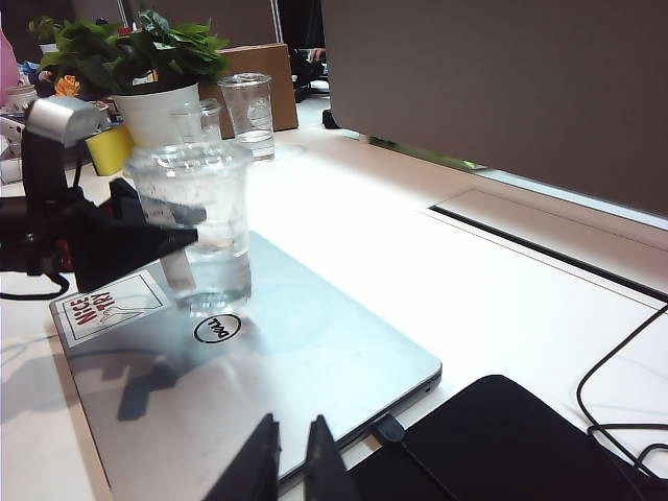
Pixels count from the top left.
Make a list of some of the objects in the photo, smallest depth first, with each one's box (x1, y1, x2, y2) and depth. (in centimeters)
black pad: [351, 376, 668, 501]; 30.8 cm
silver Dell laptop: [50, 234, 442, 500]; 35.0 cm
gray partition panel: [324, 0, 668, 216]; 56.5 cm
white plant pot: [113, 84, 199, 147]; 87.6 cm
green potted plant: [41, 9, 228, 146]; 89.6 cm
cardboard box: [199, 43, 299, 139]; 101.9 cm

